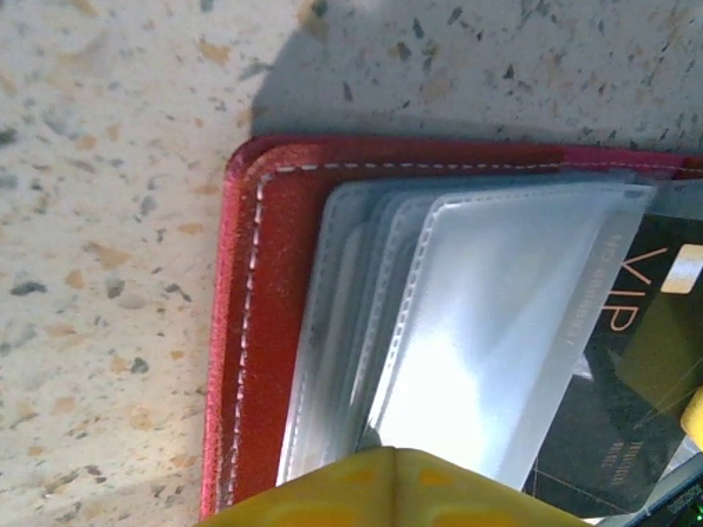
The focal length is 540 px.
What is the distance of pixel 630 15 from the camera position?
8.6 centimetres

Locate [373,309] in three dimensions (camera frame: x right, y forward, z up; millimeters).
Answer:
(3, 76, -7)

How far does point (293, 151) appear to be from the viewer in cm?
6.2

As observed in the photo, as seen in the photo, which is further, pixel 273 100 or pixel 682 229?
pixel 682 229

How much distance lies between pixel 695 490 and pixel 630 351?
36.6cm

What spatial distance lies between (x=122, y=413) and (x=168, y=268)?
0.02m

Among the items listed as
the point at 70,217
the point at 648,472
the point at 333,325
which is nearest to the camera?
the point at 70,217

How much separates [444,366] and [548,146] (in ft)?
0.14

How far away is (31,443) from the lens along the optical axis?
0.07 meters

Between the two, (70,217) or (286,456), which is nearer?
(70,217)

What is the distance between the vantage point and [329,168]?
67 mm

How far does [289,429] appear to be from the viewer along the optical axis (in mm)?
84

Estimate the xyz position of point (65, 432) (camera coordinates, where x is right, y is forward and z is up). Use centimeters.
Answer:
(-3.6, 6.9, -2.1)

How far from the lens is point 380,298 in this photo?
3.00 inches

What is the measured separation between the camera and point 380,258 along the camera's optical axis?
7.3cm

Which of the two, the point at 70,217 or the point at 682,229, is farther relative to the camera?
the point at 682,229

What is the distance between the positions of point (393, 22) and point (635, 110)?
0.200 feet

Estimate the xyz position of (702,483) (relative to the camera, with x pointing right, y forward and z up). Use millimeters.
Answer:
(270, 391, -169)

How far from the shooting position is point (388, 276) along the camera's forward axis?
75 millimetres

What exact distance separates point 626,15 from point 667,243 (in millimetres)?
44

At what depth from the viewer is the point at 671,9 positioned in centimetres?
9.1

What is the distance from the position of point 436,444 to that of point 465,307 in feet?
0.11

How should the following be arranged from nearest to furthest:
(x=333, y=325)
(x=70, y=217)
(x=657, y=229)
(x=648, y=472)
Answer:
(x=70, y=217), (x=333, y=325), (x=657, y=229), (x=648, y=472)
